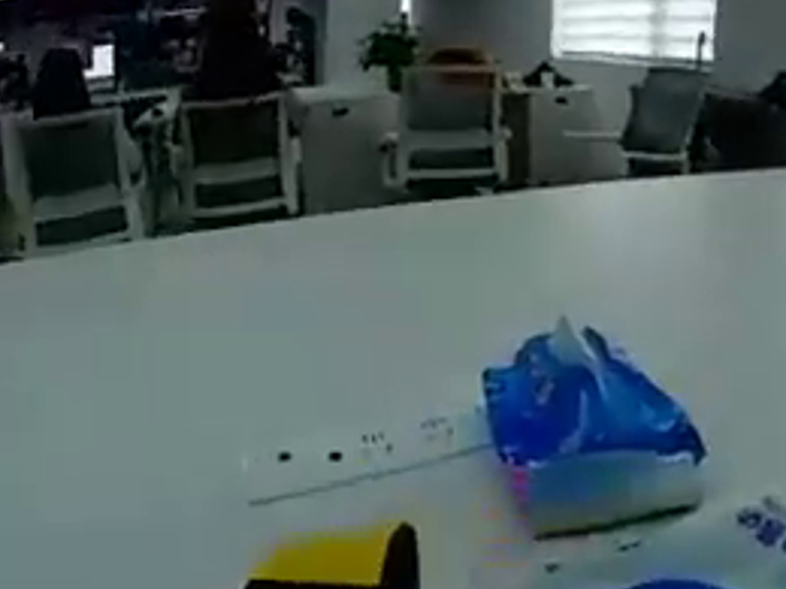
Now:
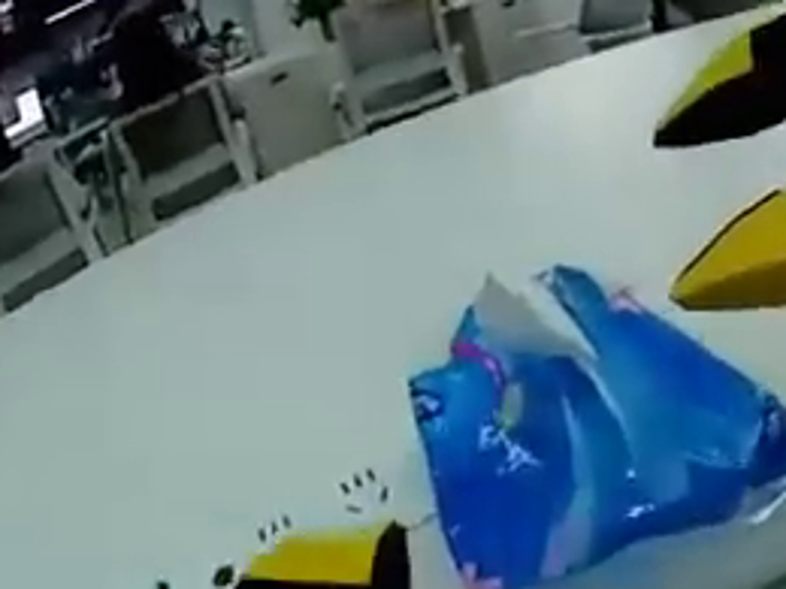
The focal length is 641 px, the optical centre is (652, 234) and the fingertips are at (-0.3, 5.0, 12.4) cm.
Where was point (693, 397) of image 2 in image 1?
[644, 401]
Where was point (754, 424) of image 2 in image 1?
[670, 420]
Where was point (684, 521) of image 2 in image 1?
[632, 444]
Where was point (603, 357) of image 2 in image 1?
[605, 374]
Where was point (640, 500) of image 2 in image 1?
[610, 433]
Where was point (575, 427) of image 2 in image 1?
[584, 399]
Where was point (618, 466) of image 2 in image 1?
[602, 419]
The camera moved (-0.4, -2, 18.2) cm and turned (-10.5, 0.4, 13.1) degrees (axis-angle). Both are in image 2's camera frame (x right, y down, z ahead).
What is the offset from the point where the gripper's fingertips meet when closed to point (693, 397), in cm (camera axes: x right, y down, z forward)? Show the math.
Same point in image 1: (644, 401)
Lens distortion: small
Corrected for the turn = (644, 401) rotated by (10.5, -0.4, -13.1) degrees = (664, 279)
Disparity in y = 279 − 397 = -118 px
Pixels from centre = 279 − 234 = 45 px
Depth = (focal length × move down − pixels from centre × move ahead) / disparity = (641 × (-2) − 45 × 18.2) / (-118) = (-1282 − 819) / (-118) = -2101 / (-118) = 17.8 cm
Right of the camera = (x − centre x) × depth / focal length = (693 − 652) × 17.8 / 641 = 1.1 cm
Down from the camera = (y − centre y) × depth / focal length = (397 − 234) × 17.8 / 641 = 4.5 cm
From the fingertips = (right, down, depth) − fingertips = (1.1, 4.5, 17.8) − (-0.3, 5.0, 12.4) = (1.4, -0.5, 5.4) cm
Between the fingers? no
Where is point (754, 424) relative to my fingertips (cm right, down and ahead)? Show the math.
Same point in image 1: (670, 420)
Lens distortion: small
Corrected for the turn = (670, 420) rotated by (10.5, -0.4, -13.1) degrees = (692, 291)
Disparity in y = 291 − 424 = -133 px
Pixels from centre = 291 − 234 = 57 px
Depth = (focal length × move down − pixels from centre × move ahead) / disparity = (641 × (-2) − 57 × 18.2) / (-133) = (-1282 − 1037.4) / (-133) = -2319.4 / (-133) = 17.4 cm
Right of the camera ≈ 2.9 cm
Down from the camera ≈ 5.4 cm
From the fingertips = (right, down, depth) − fingertips = (2.9, 5.4, 17.4) − (-0.3, 5.0, 12.4) = (3.2, 0.4, 5.0) cm
Between the fingers? no
